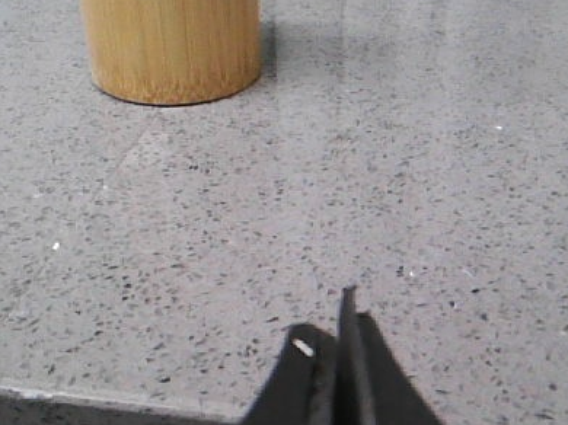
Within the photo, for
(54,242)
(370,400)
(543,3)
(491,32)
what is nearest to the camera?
(370,400)

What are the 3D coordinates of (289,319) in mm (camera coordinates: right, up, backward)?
(2, -31, -209)

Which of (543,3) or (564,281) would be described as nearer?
(564,281)

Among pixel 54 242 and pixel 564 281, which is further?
pixel 54 242

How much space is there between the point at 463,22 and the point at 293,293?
255 mm

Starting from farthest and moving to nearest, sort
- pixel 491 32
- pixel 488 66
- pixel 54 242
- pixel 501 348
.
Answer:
pixel 491 32 → pixel 488 66 → pixel 54 242 → pixel 501 348

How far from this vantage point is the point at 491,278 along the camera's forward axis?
22.2cm

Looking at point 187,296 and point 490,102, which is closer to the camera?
point 187,296

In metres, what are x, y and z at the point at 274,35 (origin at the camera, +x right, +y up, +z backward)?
(-0.005, 0.098, -0.393)

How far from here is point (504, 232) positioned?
0.792 ft

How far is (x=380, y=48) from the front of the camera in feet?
1.235

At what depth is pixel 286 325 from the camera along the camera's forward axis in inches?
8.15

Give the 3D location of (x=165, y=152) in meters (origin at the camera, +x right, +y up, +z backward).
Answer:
(-0.047, 0.024, -0.289)

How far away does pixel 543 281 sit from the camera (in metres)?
0.220

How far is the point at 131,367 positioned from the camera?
0.196 meters

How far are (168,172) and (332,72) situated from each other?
0.115 meters

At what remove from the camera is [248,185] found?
26.8 centimetres

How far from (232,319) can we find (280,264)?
0.028m

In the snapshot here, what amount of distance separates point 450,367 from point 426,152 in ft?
0.378

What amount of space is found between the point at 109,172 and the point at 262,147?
60 mm

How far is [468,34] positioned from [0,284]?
281mm

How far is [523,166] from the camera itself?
0.904ft

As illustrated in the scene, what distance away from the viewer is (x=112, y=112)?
12.54 inches
